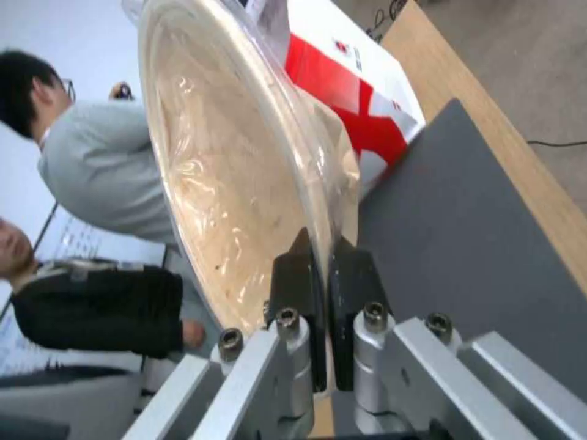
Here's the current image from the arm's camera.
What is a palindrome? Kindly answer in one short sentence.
A palindrome is a word or phrase that reads the same forwards and backwards, such as "level".

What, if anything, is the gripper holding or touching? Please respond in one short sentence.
The gripper is grasping the rim of a round container lined with a translucent, cream-coloured plastic bag.

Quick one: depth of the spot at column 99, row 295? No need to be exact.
The spot at column 99, row 295 lies at roughly 1.3 m from the camera.

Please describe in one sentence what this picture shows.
The picture shows a tilted view of a mechanical gripper holding the edge of a plastic-lined container near a dark grey surface and a red and white item, with two people in the background.

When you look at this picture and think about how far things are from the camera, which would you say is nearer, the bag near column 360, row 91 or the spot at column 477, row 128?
Looking at the bag near column 360, row 91 and the spot at column 477, row 128, what sits nearer the lens is the spot at column 477, row 128.

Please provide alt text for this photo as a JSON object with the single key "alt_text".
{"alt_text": "A robotic gripper pinching the rim of a plastic-lined round container above a table, with a red and white item nearby and two people in the background."}

